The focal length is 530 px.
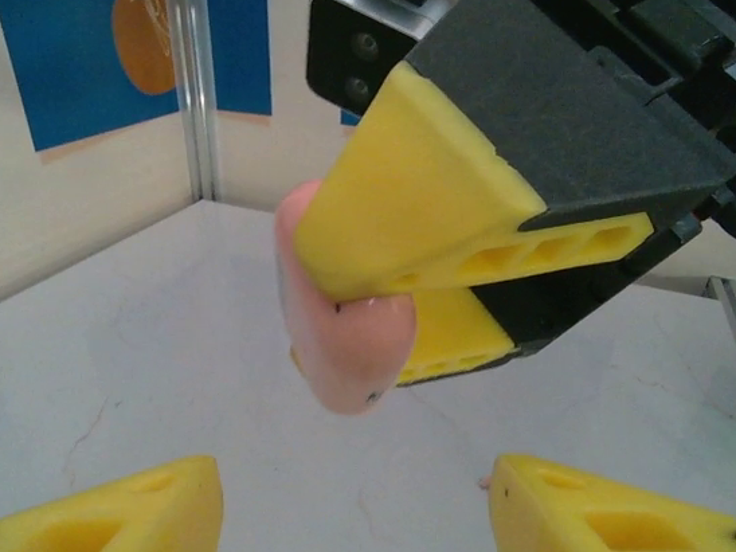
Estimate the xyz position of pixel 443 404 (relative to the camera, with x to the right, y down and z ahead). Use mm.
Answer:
(61, 105, 429)

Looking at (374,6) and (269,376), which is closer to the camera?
(374,6)

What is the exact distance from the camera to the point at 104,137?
0.663 m

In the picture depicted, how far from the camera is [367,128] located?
90 mm

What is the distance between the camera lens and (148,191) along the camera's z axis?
752 mm

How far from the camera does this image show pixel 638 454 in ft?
1.282

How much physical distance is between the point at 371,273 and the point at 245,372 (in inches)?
15.31

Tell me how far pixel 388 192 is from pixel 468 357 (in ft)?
0.254

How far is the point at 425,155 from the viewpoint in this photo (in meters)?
0.086

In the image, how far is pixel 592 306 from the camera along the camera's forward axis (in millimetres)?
154

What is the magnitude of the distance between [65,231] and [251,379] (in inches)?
14.07

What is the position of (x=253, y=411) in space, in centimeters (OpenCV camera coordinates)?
(-9.1, 10.7, 41.3)

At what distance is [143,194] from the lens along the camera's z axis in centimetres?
74.2

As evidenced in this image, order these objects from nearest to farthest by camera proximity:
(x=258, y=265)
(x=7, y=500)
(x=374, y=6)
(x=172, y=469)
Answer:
(x=172, y=469)
(x=374, y=6)
(x=7, y=500)
(x=258, y=265)

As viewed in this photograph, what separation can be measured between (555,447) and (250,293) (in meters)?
0.339

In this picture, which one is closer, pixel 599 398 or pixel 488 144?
pixel 488 144

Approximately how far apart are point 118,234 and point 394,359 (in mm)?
707

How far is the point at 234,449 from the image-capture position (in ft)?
1.237

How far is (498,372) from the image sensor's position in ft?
1.539

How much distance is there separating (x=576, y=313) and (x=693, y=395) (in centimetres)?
37.3

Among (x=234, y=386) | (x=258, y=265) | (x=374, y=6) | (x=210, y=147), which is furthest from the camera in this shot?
(x=210, y=147)

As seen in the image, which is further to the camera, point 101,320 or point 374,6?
point 101,320

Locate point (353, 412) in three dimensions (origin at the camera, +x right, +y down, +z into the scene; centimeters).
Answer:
(-0.3, 3.2, 12.4)
